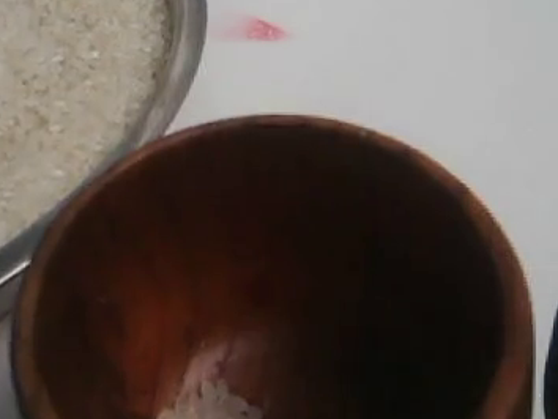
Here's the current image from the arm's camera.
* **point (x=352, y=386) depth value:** 0.154 m
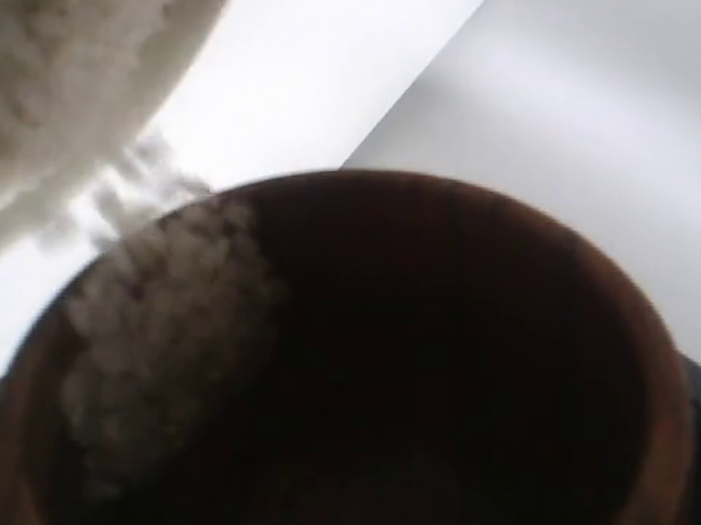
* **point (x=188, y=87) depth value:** 0.251 m
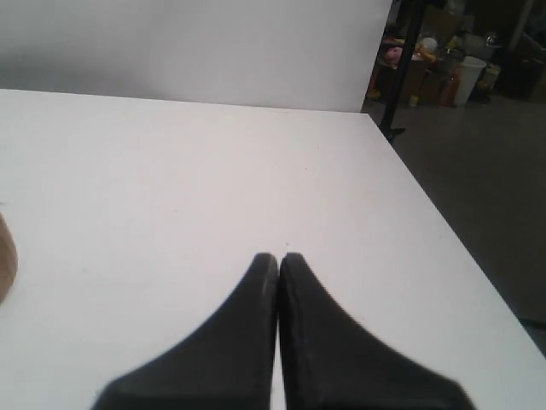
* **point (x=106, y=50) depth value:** 0.661 m
